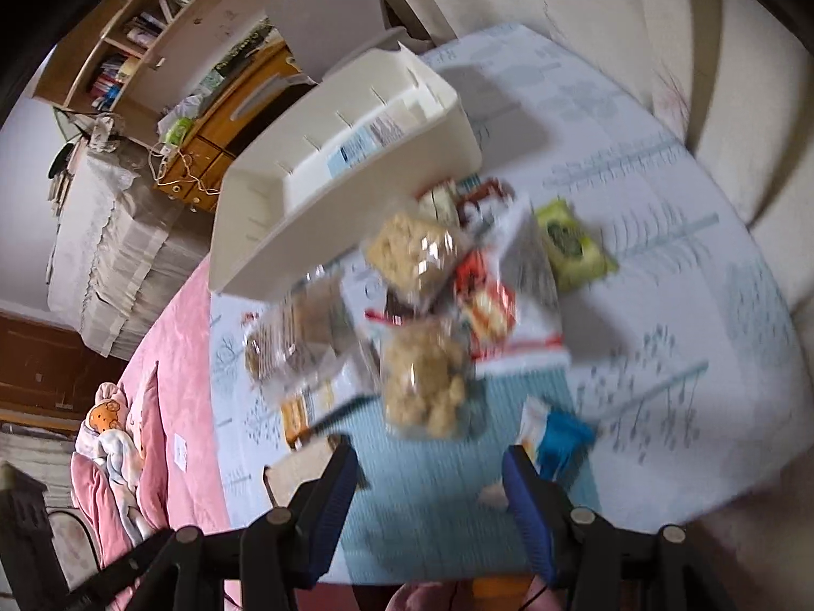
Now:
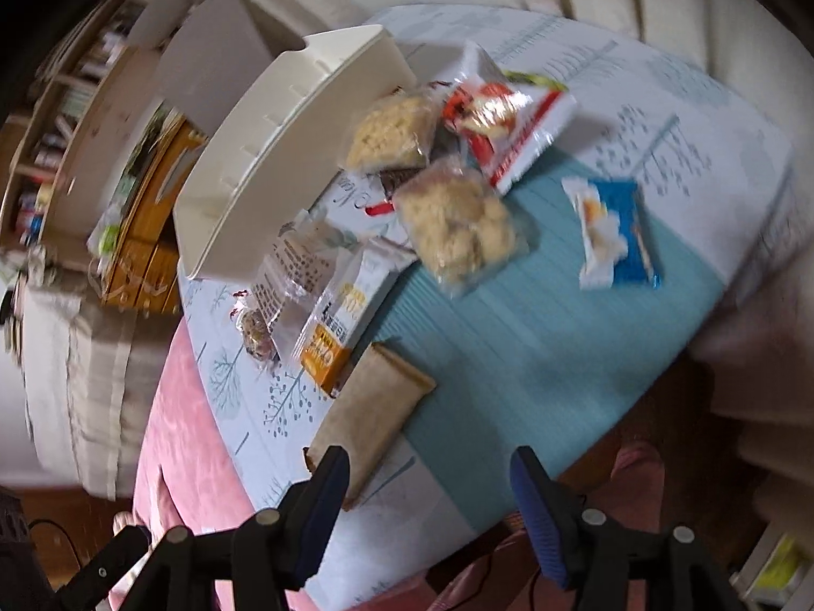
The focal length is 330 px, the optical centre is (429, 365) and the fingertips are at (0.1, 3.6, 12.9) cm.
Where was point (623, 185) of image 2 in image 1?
[584, 427]
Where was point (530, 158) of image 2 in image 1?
[510, 367]
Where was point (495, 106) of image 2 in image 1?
[492, 315]
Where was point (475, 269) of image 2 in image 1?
[419, 431]
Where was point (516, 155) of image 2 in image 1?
[500, 357]
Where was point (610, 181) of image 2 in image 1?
[576, 415]
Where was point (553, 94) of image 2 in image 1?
[546, 340]
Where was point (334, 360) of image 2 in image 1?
[299, 431]
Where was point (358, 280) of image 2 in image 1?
[335, 381]
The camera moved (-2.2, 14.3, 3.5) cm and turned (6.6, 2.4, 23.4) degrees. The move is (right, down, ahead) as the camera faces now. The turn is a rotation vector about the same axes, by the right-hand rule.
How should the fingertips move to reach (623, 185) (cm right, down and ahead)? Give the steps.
Match in image 1: (584, 427)
Lens distortion: too large to triangulate
Depth ~ 16.0 cm
Right of the camera ~ 12.4 cm
Down from the camera ~ -11.5 cm
Offset = (right, down, depth) - fingertips = (12.4, -11.5, 16.0) - (0.1, 3.6, 12.9) = (12.3, -15.1, 3.1) cm
Between the fingers? no
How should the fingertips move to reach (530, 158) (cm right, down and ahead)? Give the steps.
Match in image 1: (510, 367)
Lens distortion: too large to triangulate
Depth ~ 17.6 cm
Right of the camera ~ 6.6 cm
Down from the camera ~ -13.5 cm
Offset = (right, down, depth) - fingertips = (6.6, -13.5, 17.6) - (0.1, 3.6, 12.9) = (6.5, -17.1, 4.7) cm
Between the fingers? no
